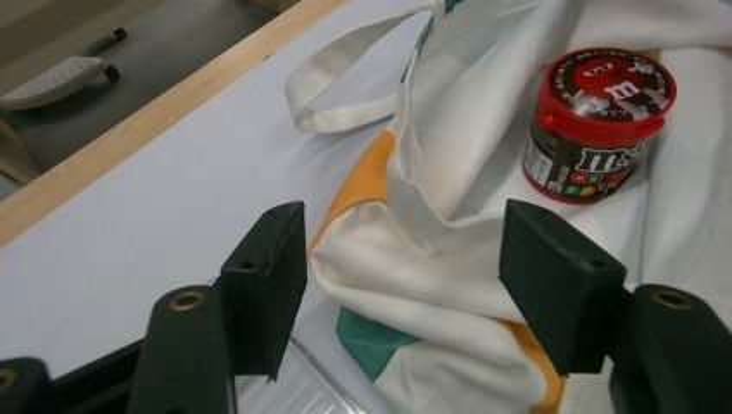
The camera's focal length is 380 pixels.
Please tell me how long the tub is. Measure in inches. Just the number.

3.6

Tell me the distance between the tub @ (596, 121) and the bag @ (432, 225). Measure in inches. Just the number.

4.0

What's the depth to the tub (inches)? Just the number.

7.4

